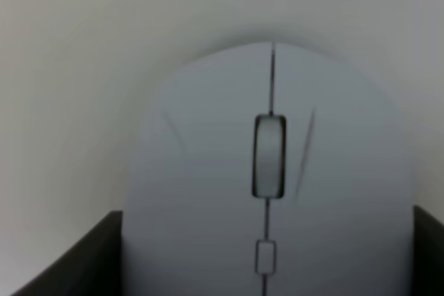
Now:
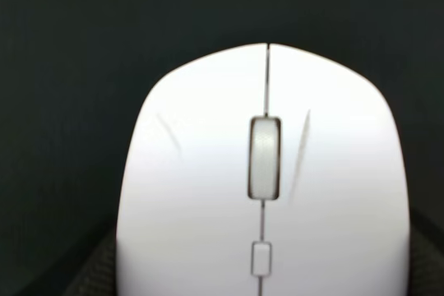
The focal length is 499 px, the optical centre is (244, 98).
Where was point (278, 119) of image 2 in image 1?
moved
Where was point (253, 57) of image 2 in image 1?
moved
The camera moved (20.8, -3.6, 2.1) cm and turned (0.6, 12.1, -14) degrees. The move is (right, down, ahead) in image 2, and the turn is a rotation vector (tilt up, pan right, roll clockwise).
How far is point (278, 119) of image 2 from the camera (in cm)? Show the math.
Same point in image 1: it moved, so can't triangulate
Estimated depth ≈ 9.9 cm
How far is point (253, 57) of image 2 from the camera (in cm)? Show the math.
Same point in image 1: it moved, so can't triangulate
Estimated depth ≈ 10.1 cm
